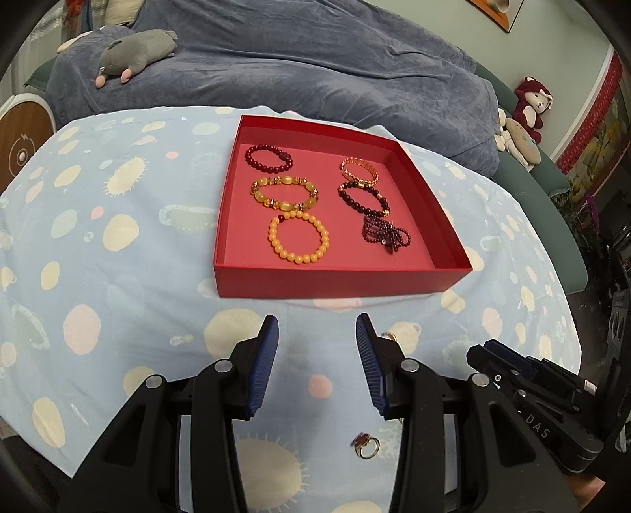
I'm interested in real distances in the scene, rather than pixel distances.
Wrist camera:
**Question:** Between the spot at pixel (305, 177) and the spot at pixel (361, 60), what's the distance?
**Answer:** 109 centimeters.

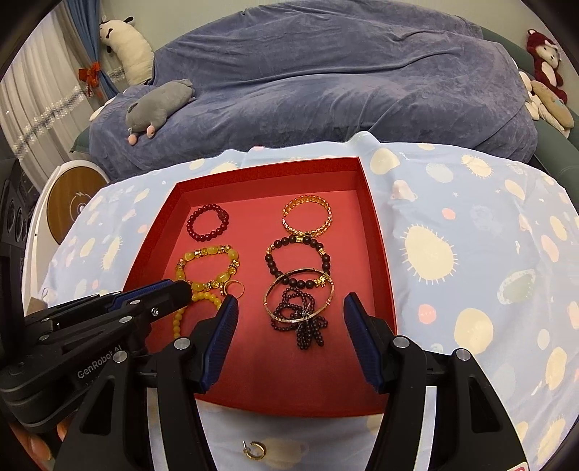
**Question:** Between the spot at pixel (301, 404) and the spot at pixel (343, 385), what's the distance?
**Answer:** 4 centimeters.

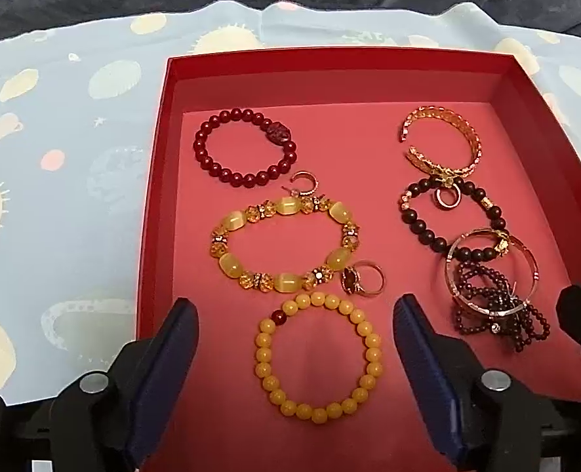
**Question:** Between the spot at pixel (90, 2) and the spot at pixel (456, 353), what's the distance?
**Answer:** 85 centimeters.

